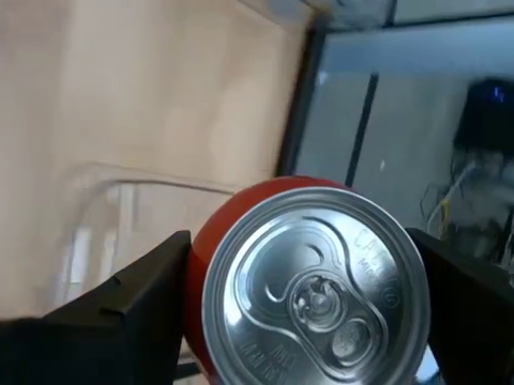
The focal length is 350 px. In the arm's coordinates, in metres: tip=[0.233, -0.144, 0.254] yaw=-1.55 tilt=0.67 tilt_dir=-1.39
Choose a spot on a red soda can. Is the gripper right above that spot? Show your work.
Red soda can: pixel (306, 282)
Going straight down, the gripper lands at: (300, 252)
Gap right in the image ~ -0.019 m
Gap up in the image ~ 0.006 m, after correcting for the viewing angle (in raw pixels, the point is below the landing spot)
Image right, in the arm's axes = (cos(yaw), sin(yaw)) = (cos(-1.55), sin(-1.55)) = (0.021, -1.000)
Image up, in the arm's axes = (-sin(yaw), cos(yaw)) = (1.000, 0.021)
Move = gap right * image right + gap up * image up = -0.019 * (0.021, -1.000) + 0.006 * (1.000, 0.021) = (0.006, 0.019) m
Target = tip + move = (0.233, -0.144) + (0.006, 0.019) = (0.239, -0.125) m
Length of the move = sqrt(0.006**2 + 0.019**2) = 0.01992 m
Lined up (within 0.02 m)? 0.01992 < 0.02, so yes
